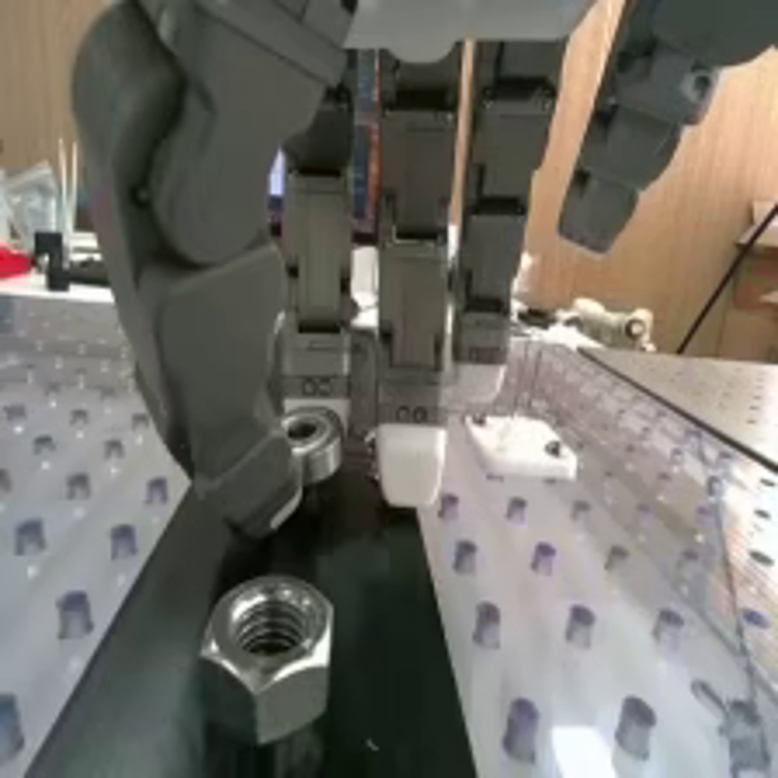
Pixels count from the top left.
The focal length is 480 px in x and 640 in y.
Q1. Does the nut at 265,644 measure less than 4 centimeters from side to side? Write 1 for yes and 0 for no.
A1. 1

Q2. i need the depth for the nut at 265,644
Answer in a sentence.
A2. That's 7.8 centimeters.

